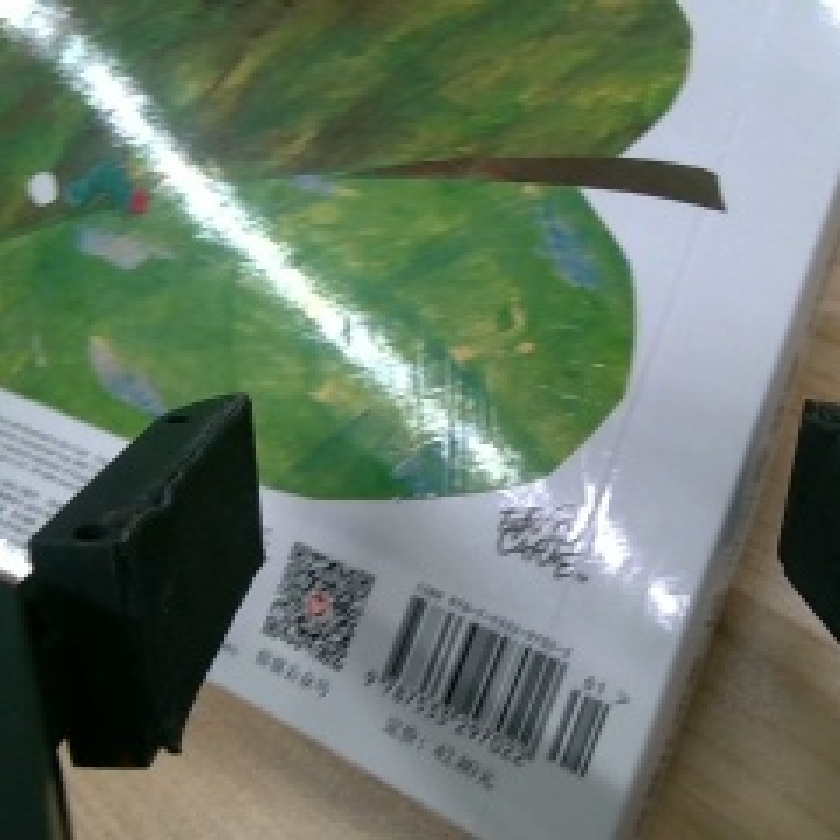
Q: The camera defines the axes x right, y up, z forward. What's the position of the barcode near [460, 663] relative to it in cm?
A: 0.0, -3.4, 10.5
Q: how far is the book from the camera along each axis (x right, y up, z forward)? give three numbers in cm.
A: -0.1, 3.1, 12.1
